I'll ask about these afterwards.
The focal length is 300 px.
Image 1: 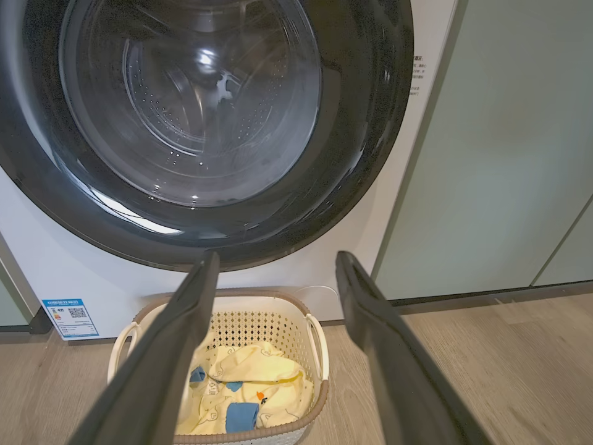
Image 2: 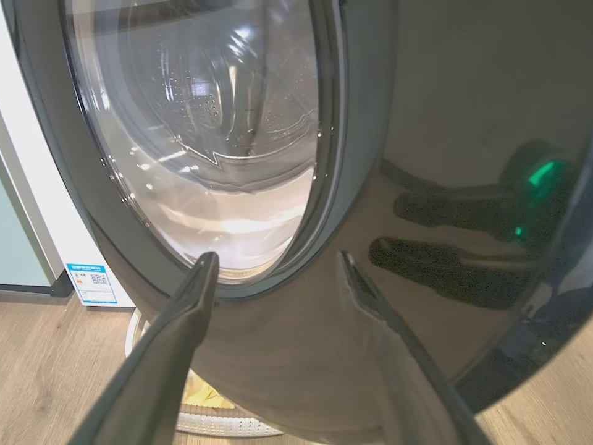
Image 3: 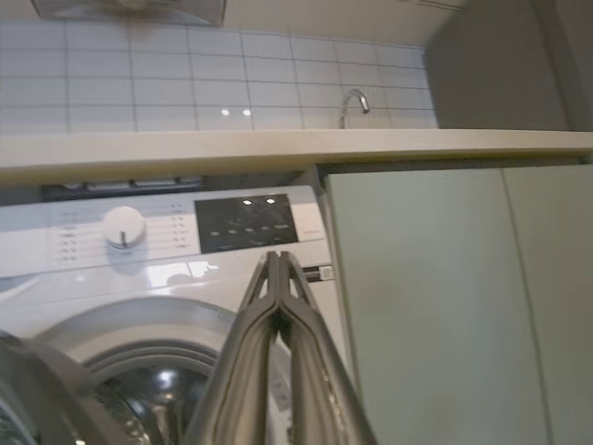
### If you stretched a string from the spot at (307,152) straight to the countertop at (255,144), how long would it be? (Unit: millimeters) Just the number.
80

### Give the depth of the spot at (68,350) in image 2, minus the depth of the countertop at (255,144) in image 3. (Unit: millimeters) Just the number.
97

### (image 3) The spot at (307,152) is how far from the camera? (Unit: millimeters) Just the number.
462

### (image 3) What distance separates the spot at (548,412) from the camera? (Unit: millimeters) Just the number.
546

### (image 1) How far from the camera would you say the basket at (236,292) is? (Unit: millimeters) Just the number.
541

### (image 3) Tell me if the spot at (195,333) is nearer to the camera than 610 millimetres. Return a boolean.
True

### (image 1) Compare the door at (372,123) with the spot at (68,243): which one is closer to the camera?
door at (372,123)

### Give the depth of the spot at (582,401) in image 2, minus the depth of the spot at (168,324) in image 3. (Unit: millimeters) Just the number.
214

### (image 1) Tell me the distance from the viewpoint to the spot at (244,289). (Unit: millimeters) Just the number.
547

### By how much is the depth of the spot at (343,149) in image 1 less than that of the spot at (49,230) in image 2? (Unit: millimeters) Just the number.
77

